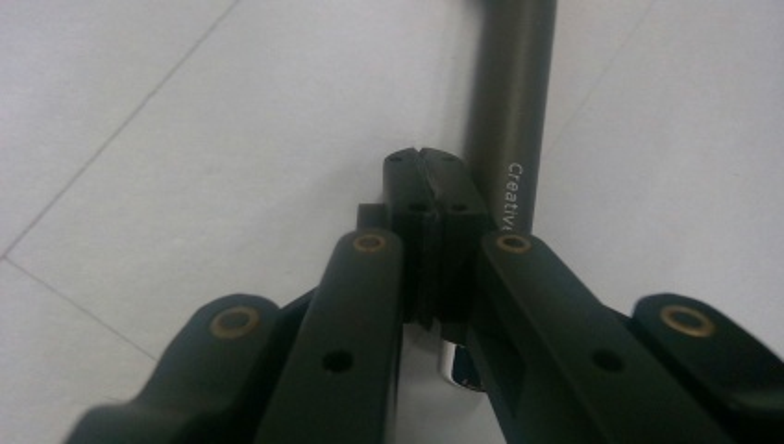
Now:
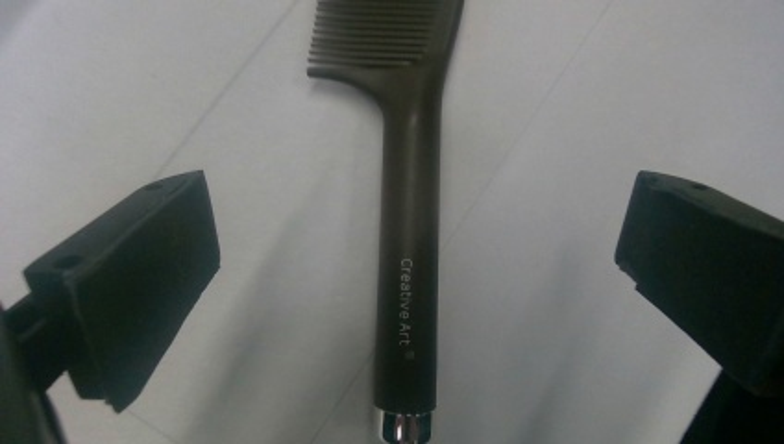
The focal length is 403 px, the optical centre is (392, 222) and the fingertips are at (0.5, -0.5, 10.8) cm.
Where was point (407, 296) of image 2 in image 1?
[513, 207]
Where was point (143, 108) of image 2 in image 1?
out of view
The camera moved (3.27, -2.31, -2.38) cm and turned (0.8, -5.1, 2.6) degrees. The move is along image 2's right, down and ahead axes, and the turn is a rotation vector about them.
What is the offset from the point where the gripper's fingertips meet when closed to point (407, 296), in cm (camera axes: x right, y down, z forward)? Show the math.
In image 1: (513, 207)
Lens distortion: small
Without the rotation = (513, 207) rotated by (-0.8, 5.1, -2.6) degrees = (552, 206)
Disparity in x = 552 - 407 = 145 px
Pixels from centre = 552 - 392 = 160 px
Depth = (focal length * move right - pixels from centre * move ahead) / disparity = (403 * 3.27 - 160 * (-2.38)) / 145 = (1317.81 - (-380.8)) / 145 = 1698.61 / 145 = 11.7 cm
Right of the camera = (x - centre x) * depth / focal length = (407 - 392) * 11.7 / 403 = 0.4 cm
Down from the camera = (y - centre y) * depth / focal length = (296 - 222) * 11.7 / 403 = 2.1 cm
Offset = (right, down, depth) - fingertips = (0.4, 2.1, 11.7) - (0.5, -0.5, 10.8) = (-0.1, 2.6, 0.9) cm
Between the fingers? no
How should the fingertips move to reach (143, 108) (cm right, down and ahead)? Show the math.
In image 1: out of view, so can't triangulate
Depth by eye ≈ 13.2 cm
Right of the camera = (x - centre x) * depth / focal length = (143 - 392) * 13.2 / 403 = -8.2 cm
Down from the camera = (y - centre y) * depth / focal length = (108 - 222) * 13.2 / 403 = -3.7 cm
Offset = (right, down, depth) - fingertips = (-8.2, -3.7, 13.2) - (0.5, -0.5, 10.8) = (-8.7, -3.2, 2.4) cm
Between the fingers? no
